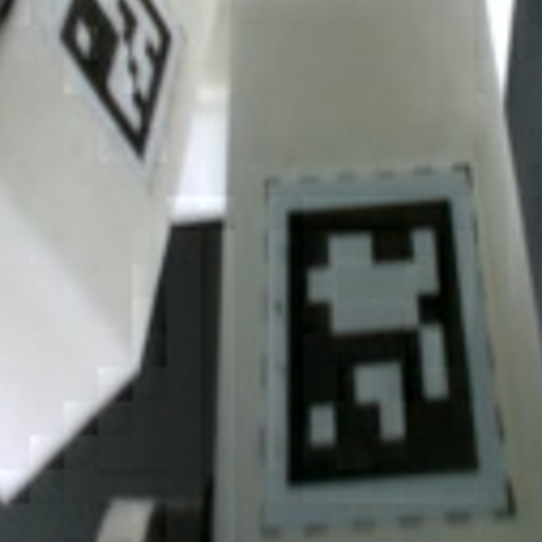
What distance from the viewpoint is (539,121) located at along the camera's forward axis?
0.707 feet

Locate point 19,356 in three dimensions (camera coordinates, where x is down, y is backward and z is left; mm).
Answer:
(8, -124, 43)

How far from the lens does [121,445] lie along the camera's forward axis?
27.8 centimetres

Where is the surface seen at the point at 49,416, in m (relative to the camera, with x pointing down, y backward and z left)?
(0.015, -0.129, 0.040)

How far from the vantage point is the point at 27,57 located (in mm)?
118

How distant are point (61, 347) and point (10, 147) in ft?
0.071

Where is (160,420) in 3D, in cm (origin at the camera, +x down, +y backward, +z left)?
(3.2, -27.2, 4.3)

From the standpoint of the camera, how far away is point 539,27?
20.1cm

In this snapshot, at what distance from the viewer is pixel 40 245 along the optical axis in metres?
0.115

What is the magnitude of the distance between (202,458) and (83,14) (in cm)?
16.9

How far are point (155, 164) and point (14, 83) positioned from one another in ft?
0.097

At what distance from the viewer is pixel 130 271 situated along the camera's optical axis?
129 millimetres

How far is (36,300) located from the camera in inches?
4.68

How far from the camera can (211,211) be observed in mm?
193

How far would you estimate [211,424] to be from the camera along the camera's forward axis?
0.274m

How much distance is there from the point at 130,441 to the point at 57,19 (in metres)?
0.167

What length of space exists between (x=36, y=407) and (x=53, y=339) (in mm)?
11
